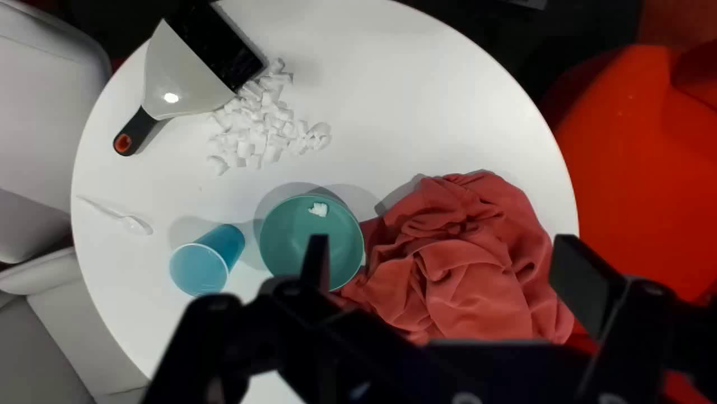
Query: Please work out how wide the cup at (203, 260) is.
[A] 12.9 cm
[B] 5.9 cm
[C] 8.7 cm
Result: C
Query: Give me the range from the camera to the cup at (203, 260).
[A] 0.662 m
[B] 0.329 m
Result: A
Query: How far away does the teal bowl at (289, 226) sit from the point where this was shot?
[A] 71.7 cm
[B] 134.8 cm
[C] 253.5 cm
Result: A
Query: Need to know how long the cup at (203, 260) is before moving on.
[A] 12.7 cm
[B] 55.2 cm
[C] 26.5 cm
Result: A
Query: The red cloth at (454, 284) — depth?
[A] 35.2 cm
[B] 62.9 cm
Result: B
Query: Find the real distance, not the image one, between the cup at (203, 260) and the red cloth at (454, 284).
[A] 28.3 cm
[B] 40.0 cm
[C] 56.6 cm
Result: B
